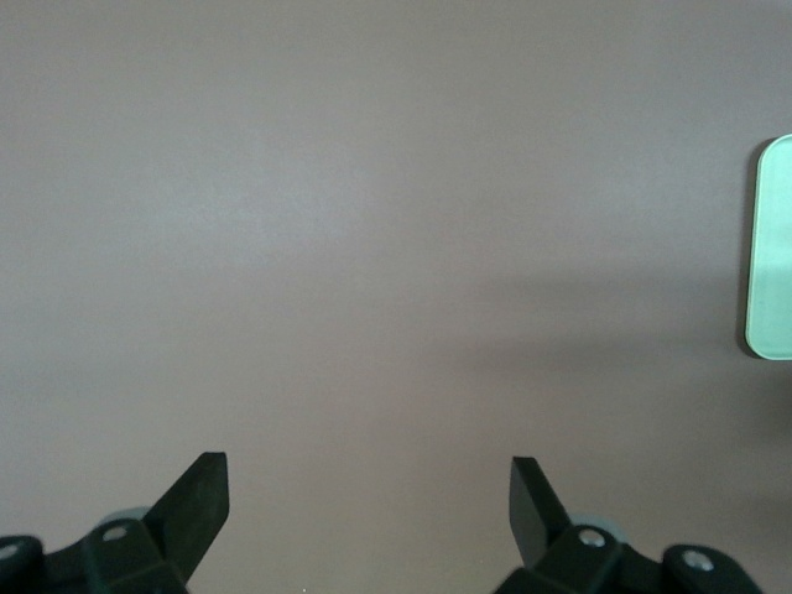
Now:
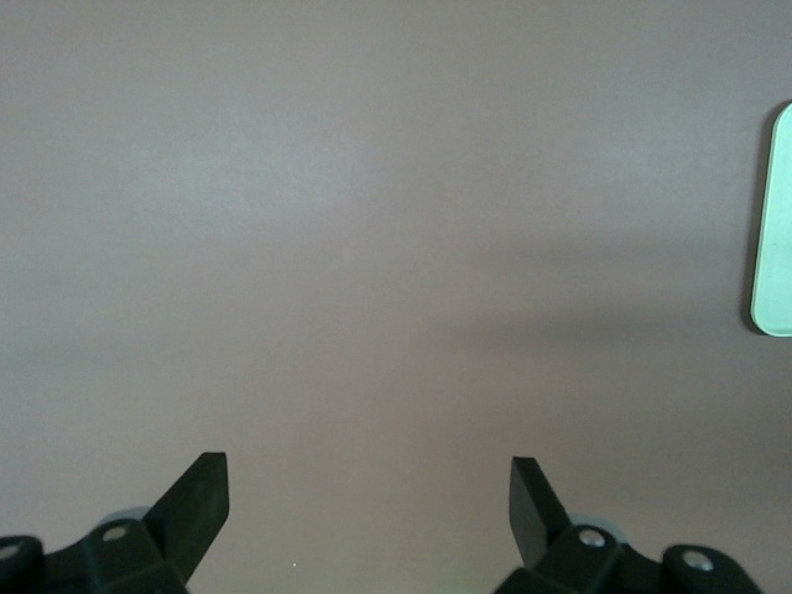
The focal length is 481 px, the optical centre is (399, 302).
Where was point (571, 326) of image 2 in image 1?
[573, 350]
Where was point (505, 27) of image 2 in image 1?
[507, 72]
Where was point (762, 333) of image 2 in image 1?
[758, 357]
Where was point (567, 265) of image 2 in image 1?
[569, 292]
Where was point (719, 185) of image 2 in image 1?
[710, 216]
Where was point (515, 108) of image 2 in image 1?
[517, 145]
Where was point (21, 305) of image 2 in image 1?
[45, 330]
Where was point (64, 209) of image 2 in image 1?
[91, 239]
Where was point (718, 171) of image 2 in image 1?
[709, 203]
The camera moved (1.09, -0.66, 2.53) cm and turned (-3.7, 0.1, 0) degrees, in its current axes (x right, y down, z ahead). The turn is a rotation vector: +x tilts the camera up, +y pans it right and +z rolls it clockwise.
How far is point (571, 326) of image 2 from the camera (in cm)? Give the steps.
Same point in image 1: (573, 350)
Lens distortion: small
With the camera's turn undone = (573, 350) rotated by (3.7, -0.1, 0) degrees = (571, 319)
Shift in y = 319 − 326 = -7 px, too small to triangulate
Depth ≈ 57.5 cm
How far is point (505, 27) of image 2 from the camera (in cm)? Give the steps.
Same point in image 1: (507, 72)
Lens distortion: small
With the camera's turn undone = (507, 72) rotated by (3.7, -0.1, 0) degrees = (510, 33)
Shift in y = 33 − 27 = 6 px, too small to triangulate
Depth ≈ 51.7 cm
